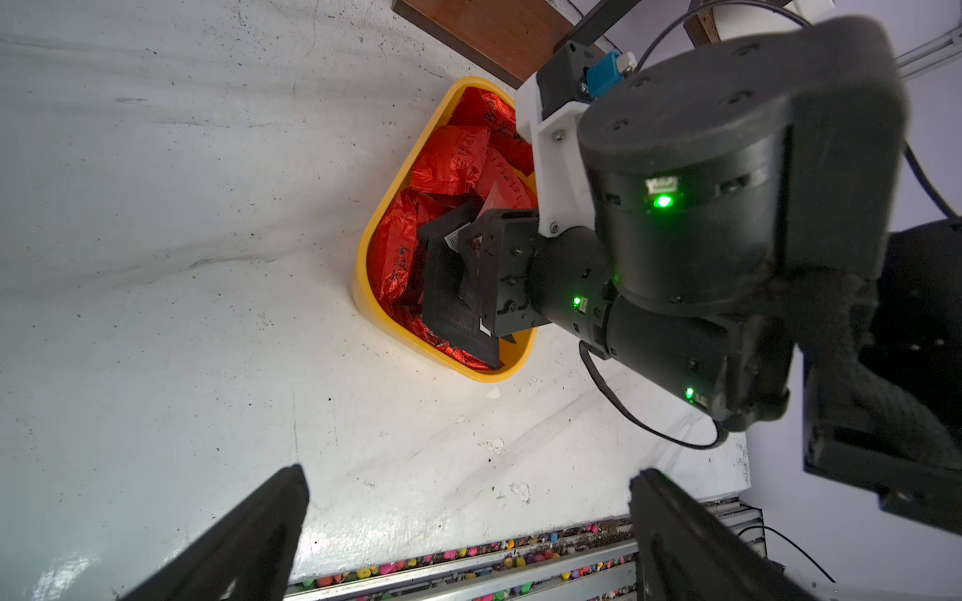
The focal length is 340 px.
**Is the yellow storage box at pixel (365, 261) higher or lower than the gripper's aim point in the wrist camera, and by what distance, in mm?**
7 millimeters up.

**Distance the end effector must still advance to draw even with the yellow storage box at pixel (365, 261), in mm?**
Roughly 147 millimeters.

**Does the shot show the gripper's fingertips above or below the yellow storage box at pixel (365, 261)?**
Below.

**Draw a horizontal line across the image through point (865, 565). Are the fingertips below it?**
No.

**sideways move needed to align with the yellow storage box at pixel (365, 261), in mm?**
71 millimeters left.

